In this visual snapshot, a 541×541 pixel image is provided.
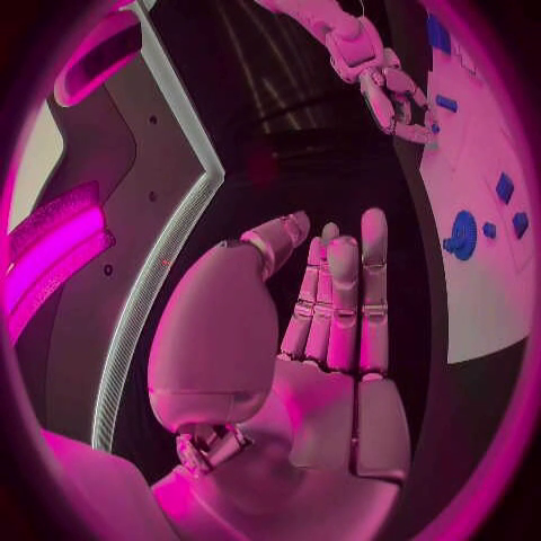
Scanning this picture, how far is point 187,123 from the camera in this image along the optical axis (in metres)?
0.956

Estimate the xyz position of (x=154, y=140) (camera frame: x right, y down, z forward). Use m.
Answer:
(-0.936, -0.822, 0.832)

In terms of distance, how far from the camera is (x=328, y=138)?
101.2 cm

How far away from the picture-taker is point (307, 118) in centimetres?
100.9

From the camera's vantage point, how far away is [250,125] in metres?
1.218

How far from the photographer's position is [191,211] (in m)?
1.263

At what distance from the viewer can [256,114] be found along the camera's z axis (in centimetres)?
113.9

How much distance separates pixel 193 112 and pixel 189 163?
38.0 cm

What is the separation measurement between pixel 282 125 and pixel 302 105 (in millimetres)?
237

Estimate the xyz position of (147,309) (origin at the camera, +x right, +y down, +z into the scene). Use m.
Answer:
(-1.046, 0.260, 1.004)

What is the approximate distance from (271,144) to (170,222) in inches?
42.67

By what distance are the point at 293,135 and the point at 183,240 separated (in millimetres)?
1222

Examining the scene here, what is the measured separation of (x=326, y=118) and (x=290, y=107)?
1.031 feet

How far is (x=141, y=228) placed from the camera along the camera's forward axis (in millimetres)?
957

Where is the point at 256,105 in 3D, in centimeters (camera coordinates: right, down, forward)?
(-15.4, -119.5, 108.4)

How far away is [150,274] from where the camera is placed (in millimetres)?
1037

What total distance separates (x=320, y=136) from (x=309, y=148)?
128 millimetres

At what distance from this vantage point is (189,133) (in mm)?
1026
